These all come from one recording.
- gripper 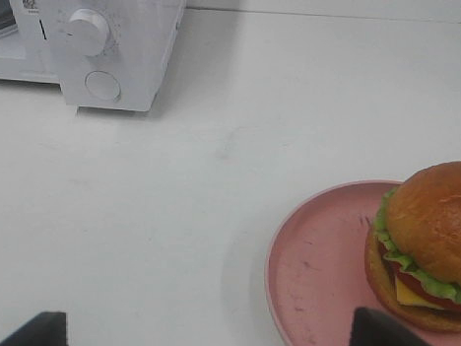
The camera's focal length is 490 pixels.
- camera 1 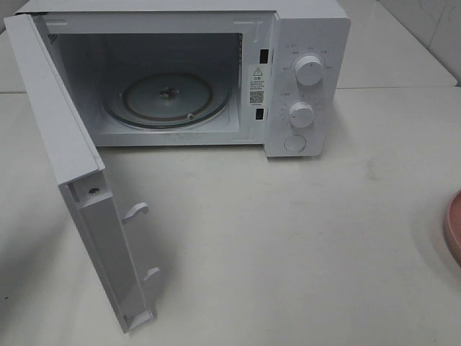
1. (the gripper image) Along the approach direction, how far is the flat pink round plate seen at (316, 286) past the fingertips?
about 25.0 cm
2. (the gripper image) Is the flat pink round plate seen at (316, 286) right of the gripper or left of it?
right
